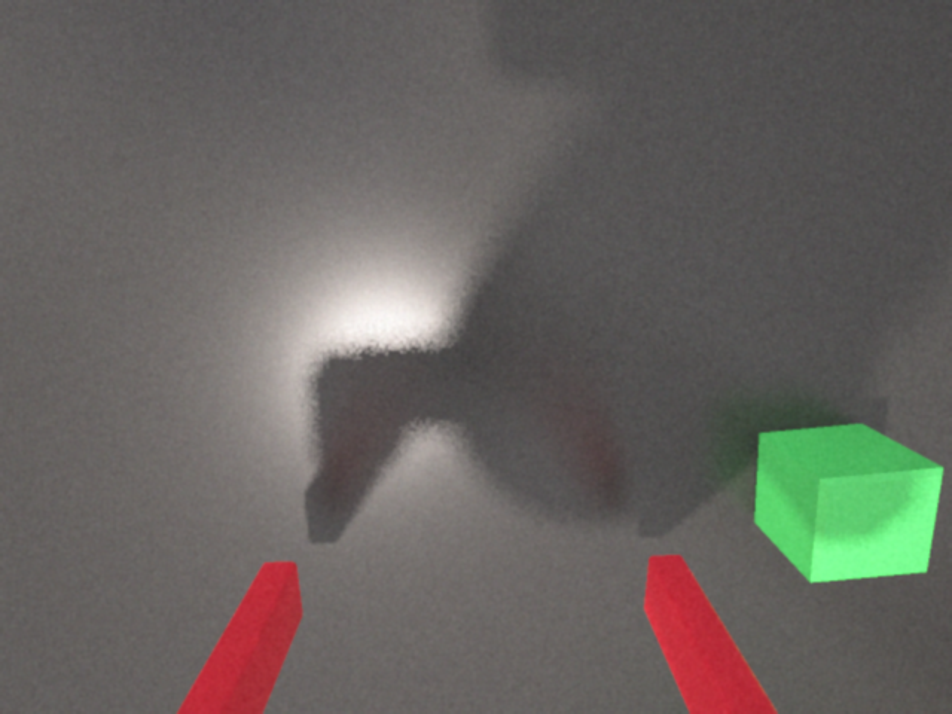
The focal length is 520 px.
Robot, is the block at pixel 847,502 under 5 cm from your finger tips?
no
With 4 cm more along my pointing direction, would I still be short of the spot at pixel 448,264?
no
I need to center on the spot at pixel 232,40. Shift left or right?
left
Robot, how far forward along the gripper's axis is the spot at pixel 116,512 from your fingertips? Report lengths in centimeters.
~1.8 cm
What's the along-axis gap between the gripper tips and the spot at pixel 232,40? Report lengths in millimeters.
~19 mm
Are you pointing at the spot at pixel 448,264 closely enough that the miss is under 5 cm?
no
